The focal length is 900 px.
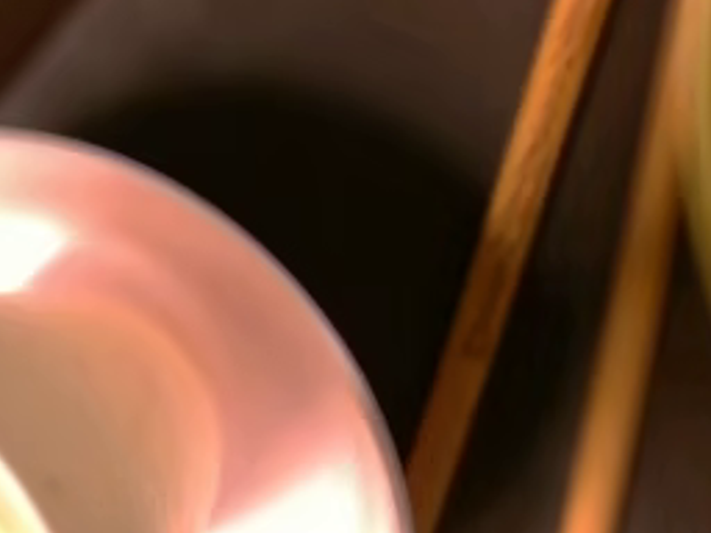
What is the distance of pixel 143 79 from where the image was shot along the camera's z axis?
0.525 feet

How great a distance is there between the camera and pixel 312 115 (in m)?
0.158

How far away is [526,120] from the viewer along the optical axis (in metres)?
0.152

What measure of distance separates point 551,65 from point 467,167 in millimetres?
19

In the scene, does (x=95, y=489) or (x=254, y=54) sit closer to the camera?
(x=95, y=489)

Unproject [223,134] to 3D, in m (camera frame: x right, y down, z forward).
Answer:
(-0.024, -0.023, 0.160)

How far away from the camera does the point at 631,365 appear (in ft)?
0.507

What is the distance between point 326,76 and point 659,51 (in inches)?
1.97

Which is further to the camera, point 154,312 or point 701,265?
point 701,265

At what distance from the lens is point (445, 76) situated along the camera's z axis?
0.155 metres

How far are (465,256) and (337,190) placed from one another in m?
0.024

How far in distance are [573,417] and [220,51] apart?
0.086m

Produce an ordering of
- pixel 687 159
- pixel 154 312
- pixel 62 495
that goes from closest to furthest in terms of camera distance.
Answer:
pixel 62 495 < pixel 154 312 < pixel 687 159

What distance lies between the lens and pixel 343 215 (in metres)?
0.159

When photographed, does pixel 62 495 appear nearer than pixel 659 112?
Yes

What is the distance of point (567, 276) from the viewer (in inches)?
6.13

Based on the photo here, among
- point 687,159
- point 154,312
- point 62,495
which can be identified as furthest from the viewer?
point 687,159

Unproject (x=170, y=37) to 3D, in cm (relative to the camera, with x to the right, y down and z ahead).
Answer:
(-3.3, -4.0, 15.9)

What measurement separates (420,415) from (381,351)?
0.013m

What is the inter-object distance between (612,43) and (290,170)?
0.173 ft

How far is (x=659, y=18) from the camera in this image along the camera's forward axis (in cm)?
15.0

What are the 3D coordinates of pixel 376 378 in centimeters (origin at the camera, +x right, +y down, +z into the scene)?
(0.3, 2.0, 16.2)

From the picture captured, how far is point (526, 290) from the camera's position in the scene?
0.157 meters
